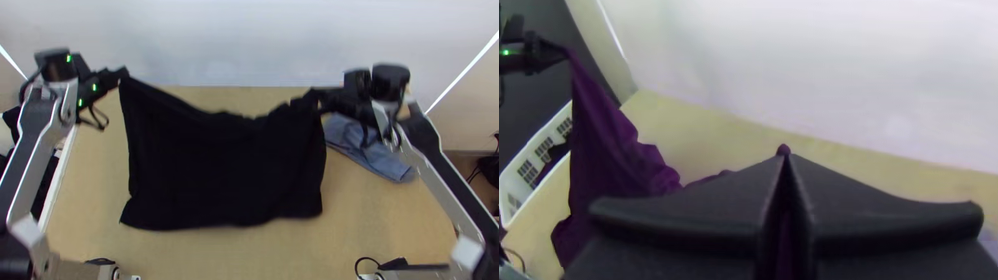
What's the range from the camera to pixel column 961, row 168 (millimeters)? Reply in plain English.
356 mm, roughly.
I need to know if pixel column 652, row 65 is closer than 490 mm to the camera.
No.
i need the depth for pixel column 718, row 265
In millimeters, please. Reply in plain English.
Roughly 41 mm from the viewpoint.
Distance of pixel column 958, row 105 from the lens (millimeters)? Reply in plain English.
I'd estimate 403 mm.
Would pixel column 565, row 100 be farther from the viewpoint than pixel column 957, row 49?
Yes.
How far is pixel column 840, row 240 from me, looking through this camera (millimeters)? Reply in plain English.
About 39 mm.
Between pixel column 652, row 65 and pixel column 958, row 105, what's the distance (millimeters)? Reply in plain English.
Looks like 993 mm.
